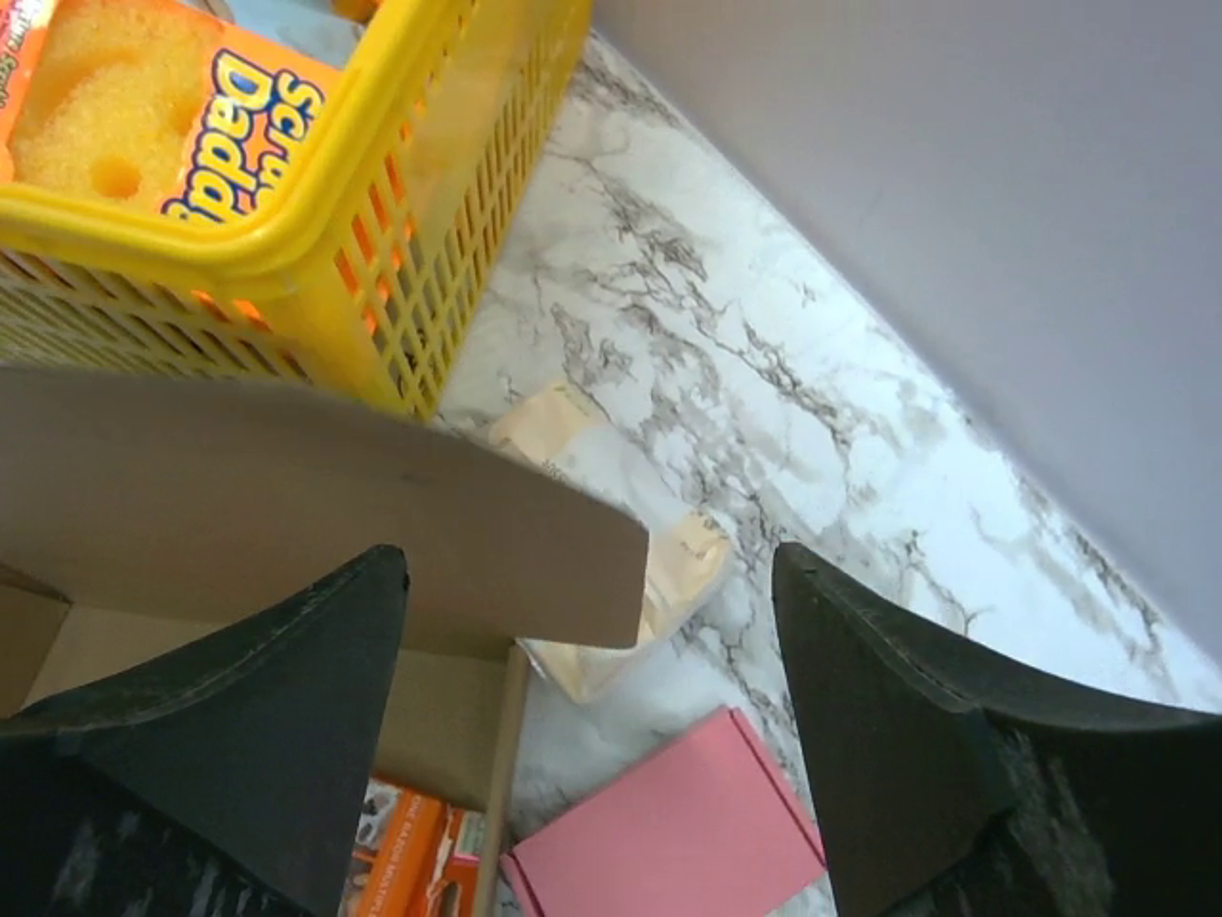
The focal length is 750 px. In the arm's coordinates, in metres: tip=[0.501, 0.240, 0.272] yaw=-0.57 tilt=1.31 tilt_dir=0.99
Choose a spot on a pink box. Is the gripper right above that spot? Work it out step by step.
Pink box: pixel (701, 831)
Where the gripper would land: (591, 703)
Gap right in the picture ≈ 0.049 m
Gap up in the picture ≈ -0.055 m
Picture right, in the arm's axes = (cos(yaw), sin(yaw)) = (cos(-0.57), sin(-0.57)) = (0.842, -0.540)
Picture up, in the arm's axes = (-sin(yaw), cos(yaw)) = (0.540, 0.842)
Move = gap right · picture right + gap up · picture up = 0.049 · (0.842, -0.540) + (-0.055) · (0.540, 0.842) = (0.012, -0.073) m
Target = tip + move = (0.501, 0.240) + (0.012, -0.073) = (0.513, 0.167) m
Length of the move = √(0.012² + (-0.073)²) = 0.074 m
Lined up (within 0.02 m)? 0.074 ≥ 0.02, so no
